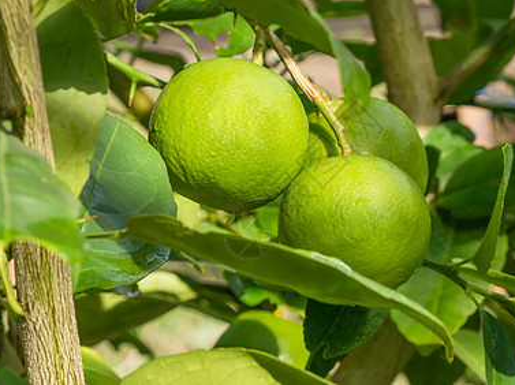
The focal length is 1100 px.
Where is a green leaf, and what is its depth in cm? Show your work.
Pixel: (282, 268)
Edges: (129, 221), (446, 328)
Size in pixels = √((446 - 129)² + (328 - 221)²) = 335 px
Real size ≈ 9.8 cm
Distance from the camera = focal length · real size / size in pixels = 1100 · 9.8 / 335 = 32.2 cm
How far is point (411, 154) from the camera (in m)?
0.413
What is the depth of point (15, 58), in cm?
30.8
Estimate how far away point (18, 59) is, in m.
0.308
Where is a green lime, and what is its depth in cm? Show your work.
Pixel: (230, 134)
Edges: (164, 89), (293, 178)
Size in pixels = √((293 - 164)² + (178 - 89)²) = 157 px
Real size ≈ 5.2 cm
Distance from the camera = focal length · real size / size in pixels = 1100 · 5.2 / 157 = 36.4 cm
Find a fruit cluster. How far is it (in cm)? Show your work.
Pixel: (298, 160)
Edges: (161, 97), (429, 231)
Size in pixels = √((429 - 161)² + (231 - 97)²) = 300 px
Real size ≈ 10.1 cm
Distance from the camera = focal length · real size / size in pixels = 1100 · 10.1 / 300 = 37.0 cm
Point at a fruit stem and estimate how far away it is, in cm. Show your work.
Pixel: (310, 92)
Edges: (267, 27), (351, 153)
Size in pixels = √((351 - 267)² + (153 - 27)²) = 151 px
Real size ≈ 5.3 cm
Distance from the camera = focal length · real size / size in pixels = 1100 · 5.3 / 151 = 38.6 cm
